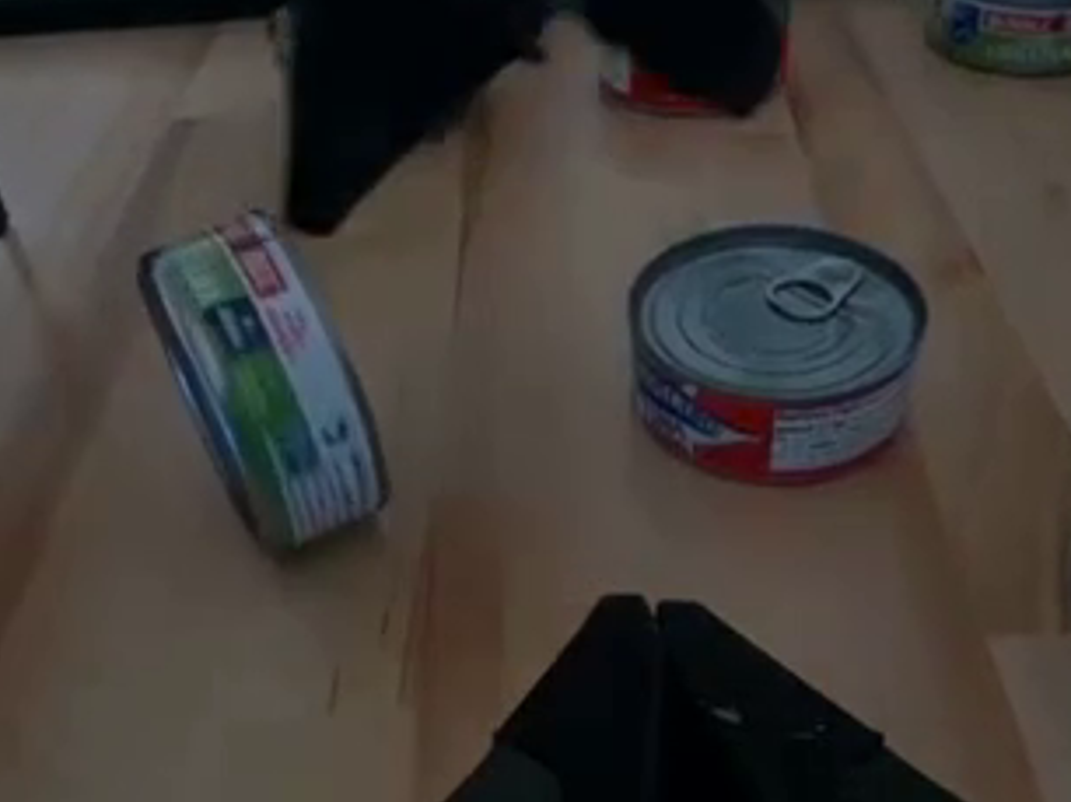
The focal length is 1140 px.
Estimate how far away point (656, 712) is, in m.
0.08
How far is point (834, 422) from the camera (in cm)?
30.6
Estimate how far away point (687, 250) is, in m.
0.35
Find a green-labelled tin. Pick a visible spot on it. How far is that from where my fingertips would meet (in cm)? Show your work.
Where the fingertips would meet: at (668, 661), depth ≈ 11.0 cm
Green-labelled tin: at (267, 386), depth ≈ 25.9 cm
Forward = object depth − fingertip depth = 25.9 − 11.0 = 14.9 cm
Right of the fingertips ≈ -7.7 cm
Down from the fingertips ≈ -3.6 cm
Distance = √(forward² + right² + down²) = √(14.9² + (-7.7)² + (-3.6)²) = 17.2 cm
